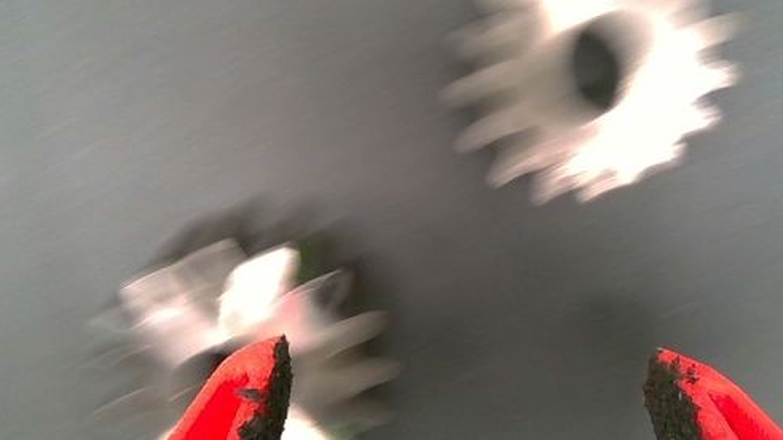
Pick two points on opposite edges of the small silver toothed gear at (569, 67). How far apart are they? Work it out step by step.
True span ≈ 5.9 cm
Opposite edges: (443, 96), (734, 31)
Span in pixels = sqrt((734 - 443)^2 + (96 - 31)^2) = 298 px
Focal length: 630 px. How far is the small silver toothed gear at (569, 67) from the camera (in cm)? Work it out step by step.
Depth = focal length * true span / span in pixels = 630 * 5.9 / 298 = 12.5 cm
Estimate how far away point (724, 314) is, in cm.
14.4
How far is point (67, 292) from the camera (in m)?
0.139
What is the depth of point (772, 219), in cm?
13.7
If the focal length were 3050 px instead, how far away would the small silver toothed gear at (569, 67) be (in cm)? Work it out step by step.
Depth = focal length * true span / span in pixels = 3050 * 5.9 / 298 = 60.4 cm
